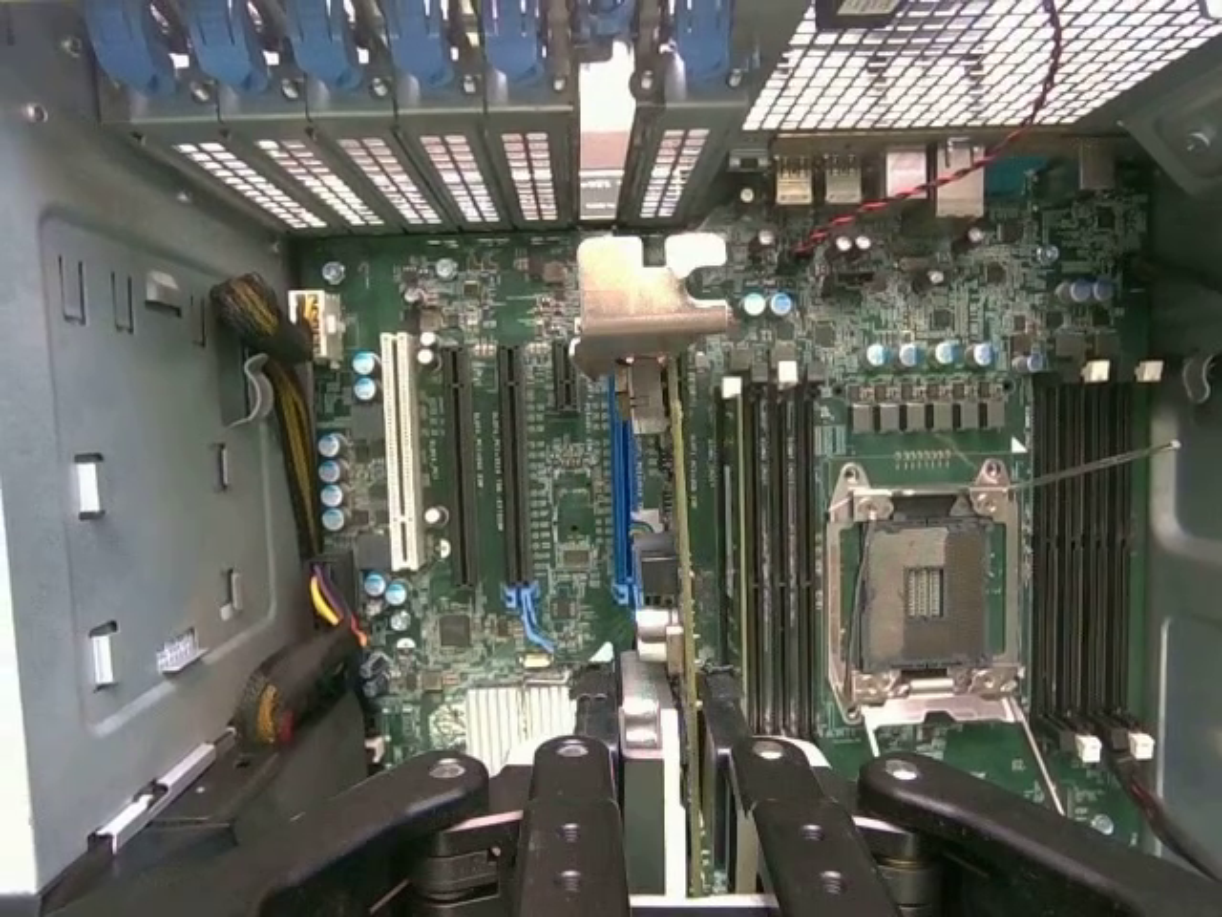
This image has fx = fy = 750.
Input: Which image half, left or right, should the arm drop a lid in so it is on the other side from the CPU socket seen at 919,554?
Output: left
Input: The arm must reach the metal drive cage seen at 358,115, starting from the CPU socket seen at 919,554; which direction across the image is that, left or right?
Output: left
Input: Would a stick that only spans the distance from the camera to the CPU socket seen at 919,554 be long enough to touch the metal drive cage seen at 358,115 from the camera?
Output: yes
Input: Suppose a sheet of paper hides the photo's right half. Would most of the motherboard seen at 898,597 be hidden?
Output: yes
